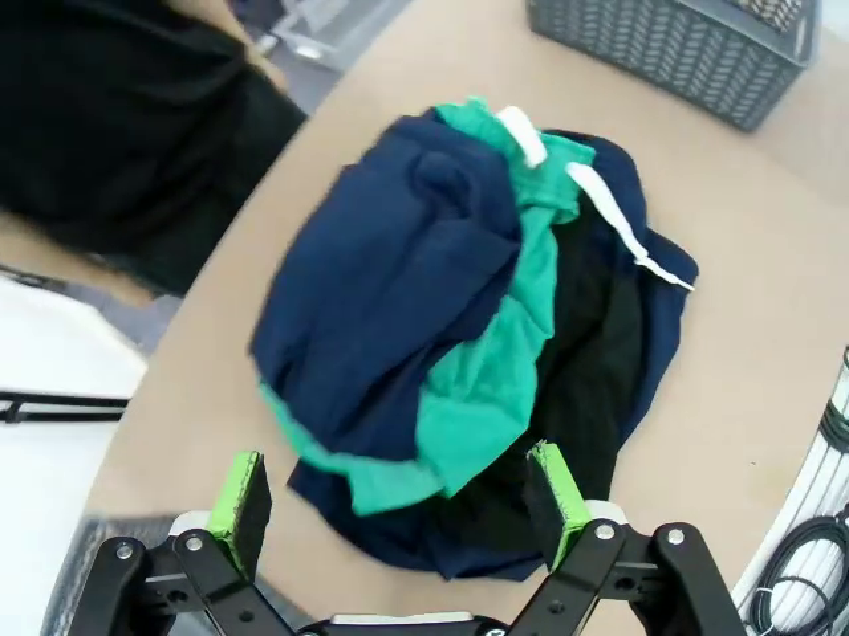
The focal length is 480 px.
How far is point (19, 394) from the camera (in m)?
0.72
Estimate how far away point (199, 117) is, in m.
0.47
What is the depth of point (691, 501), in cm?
33.5
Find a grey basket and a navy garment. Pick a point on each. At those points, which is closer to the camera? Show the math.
Grey basket: pixel (703, 49), depth ≈ 32.7 cm
Navy garment: pixel (395, 272), depth ≈ 27.1 cm
Depths: 27.1 < 32.7
Closer: navy garment
